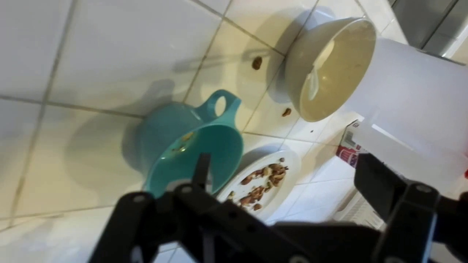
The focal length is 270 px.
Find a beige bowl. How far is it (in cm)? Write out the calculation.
Pixel: (325, 42)
Edges: (291, 100), (370, 21)
Size in the image = √((370 - 291)² + (100 - 21)²) = 112 px
Actual size ≈ 11.2 cm
Distance = focal length · actual size / size in the image = 270 · 11.2 / 112 = 27.0 cm
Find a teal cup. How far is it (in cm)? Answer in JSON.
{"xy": [182, 132], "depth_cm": 20.7}
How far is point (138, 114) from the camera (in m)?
0.243
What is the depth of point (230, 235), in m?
0.083
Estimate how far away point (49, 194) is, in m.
0.236
